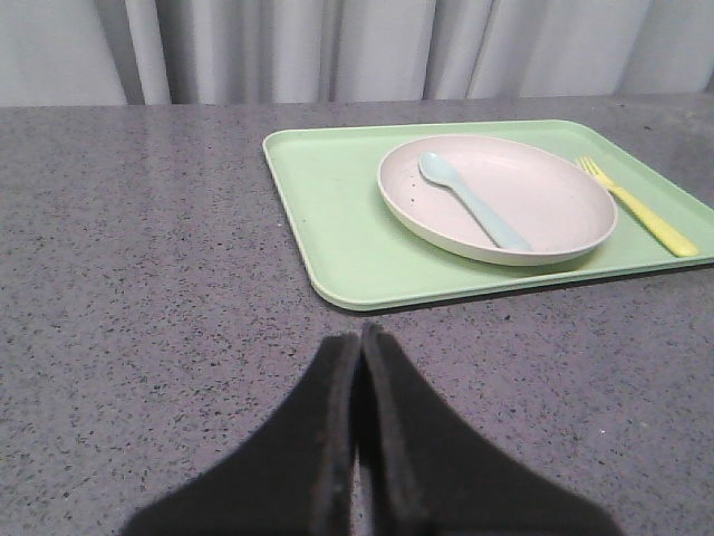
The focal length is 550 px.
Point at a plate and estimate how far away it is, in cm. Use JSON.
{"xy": [549, 200], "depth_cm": 49.4}
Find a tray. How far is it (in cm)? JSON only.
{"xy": [365, 262], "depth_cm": 40.5}
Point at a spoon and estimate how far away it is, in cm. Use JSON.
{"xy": [435, 168], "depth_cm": 51.1}
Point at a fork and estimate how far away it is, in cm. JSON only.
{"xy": [665, 233], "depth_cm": 46.2}
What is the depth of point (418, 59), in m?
0.678
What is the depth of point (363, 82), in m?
0.688
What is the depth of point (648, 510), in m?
0.267
